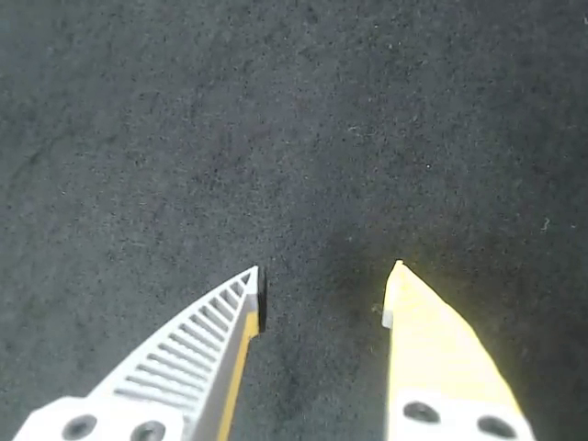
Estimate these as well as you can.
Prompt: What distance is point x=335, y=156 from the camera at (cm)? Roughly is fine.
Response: roughly 16 centimeters

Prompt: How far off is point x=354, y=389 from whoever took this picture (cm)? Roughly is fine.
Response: roughly 16 centimeters

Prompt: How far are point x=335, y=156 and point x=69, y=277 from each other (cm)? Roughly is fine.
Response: roughly 12 centimeters

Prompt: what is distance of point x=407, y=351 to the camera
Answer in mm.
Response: roughly 91 millimeters

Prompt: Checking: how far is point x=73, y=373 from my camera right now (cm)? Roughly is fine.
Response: roughly 17 centimeters

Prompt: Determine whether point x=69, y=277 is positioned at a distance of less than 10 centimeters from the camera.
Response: nope

